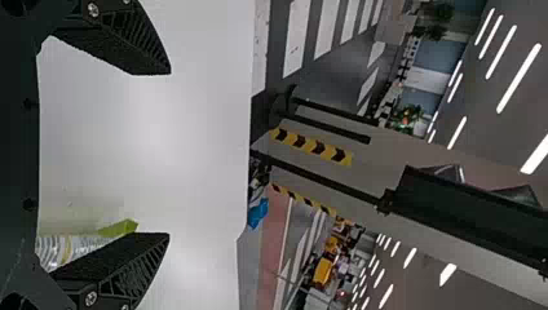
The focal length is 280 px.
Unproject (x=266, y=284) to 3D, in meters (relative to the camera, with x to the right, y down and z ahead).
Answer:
(-0.138, 2.506, 5.328)

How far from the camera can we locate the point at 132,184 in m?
0.396

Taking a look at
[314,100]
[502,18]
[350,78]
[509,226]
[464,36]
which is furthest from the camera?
[464,36]

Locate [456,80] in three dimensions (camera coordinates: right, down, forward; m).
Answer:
(7.558, -3.027, 11.500)

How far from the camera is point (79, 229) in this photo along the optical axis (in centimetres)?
34.6

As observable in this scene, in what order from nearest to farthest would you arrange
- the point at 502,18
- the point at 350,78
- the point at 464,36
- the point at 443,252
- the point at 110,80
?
the point at 110,80
the point at 443,252
the point at 350,78
the point at 502,18
the point at 464,36

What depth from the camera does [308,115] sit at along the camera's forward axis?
10.301 feet

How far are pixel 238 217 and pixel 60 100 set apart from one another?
0.558 meters

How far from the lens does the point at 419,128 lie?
12.735m

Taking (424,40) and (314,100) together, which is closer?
(314,100)

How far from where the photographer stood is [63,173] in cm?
30.4

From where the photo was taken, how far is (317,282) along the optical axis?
30.438ft

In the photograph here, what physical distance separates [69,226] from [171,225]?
0.628 ft

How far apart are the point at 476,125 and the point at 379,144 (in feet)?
16.809

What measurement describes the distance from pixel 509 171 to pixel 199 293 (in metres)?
2.863

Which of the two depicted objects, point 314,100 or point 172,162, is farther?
point 314,100

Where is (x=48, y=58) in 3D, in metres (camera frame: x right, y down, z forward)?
(-0.209, -0.088, 0.257)

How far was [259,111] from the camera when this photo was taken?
2372 millimetres

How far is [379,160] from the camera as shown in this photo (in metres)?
2.505

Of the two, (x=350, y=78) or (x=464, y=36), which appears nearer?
(x=350, y=78)

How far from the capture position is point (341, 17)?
3.387 meters

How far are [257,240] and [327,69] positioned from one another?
96.50 inches

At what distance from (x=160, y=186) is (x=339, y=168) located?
2.246 metres
